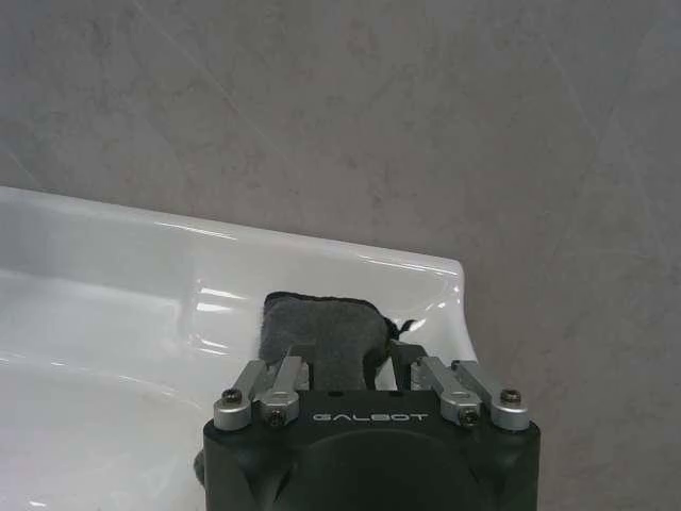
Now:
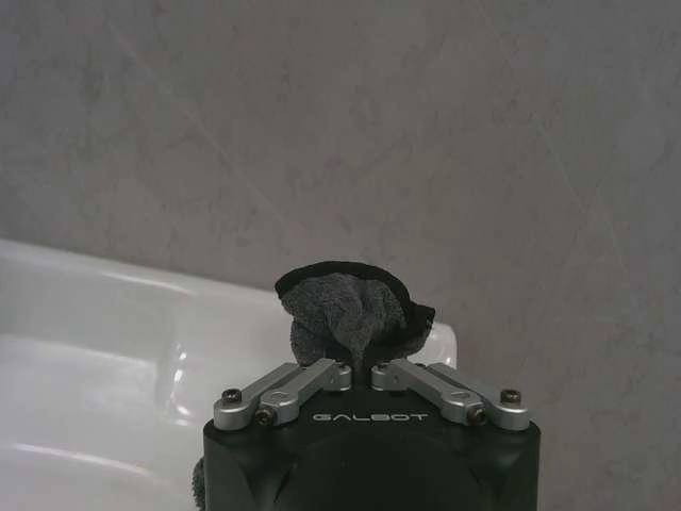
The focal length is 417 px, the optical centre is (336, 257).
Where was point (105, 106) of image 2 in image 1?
[115, 58]
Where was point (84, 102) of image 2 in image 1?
[96, 55]
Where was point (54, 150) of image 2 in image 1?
[74, 104]
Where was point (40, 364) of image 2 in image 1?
[77, 302]
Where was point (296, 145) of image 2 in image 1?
[297, 84]
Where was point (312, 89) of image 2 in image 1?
[309, 26]
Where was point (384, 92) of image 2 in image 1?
[381, 22]
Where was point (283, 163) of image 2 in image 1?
[286, 103]
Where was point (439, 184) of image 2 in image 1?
[443, 116]
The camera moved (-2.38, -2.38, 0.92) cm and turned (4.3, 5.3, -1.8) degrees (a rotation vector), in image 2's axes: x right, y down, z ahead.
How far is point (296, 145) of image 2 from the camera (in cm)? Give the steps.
In image 1: (297, 84)
Lens distortion: small
Corrected for the turn = (297, 84) rotated by (-4.3, -5.3, 1.8) degrees = (264, 116)
Parallax in x = 264 - 296 = -32 px
Pixels from centre = 264 - 336 = -72 px
Depth = (focal length * move right - pixels from centre * move ahead) / parallax = (417 * (-2.38) - (-72) * 0.92) / (-32) = (-992.46 - (-66.24)) / (-32) = -926.22 / (-32) = 28.9 cm
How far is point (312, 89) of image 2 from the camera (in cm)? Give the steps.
In image 1: (309, 26)
Lens distortion: small
Corrected for the turn = (309, 26) rotated by (-4.3, -5.3, 1.8) degrees = (278, 62)
Parallax in x = 278 - 312 = -34 px
Pixels from centre = 278 - 336 = -58 px
Depth = (focal length * move right - pixels from centre * move ahead) / parallax = (417 * (-2.38) - (-58) * 0.92) / (-34) = (-992.46 - (-53.36)) / (-34) = -939.1 / (-34) = 27.6 cm
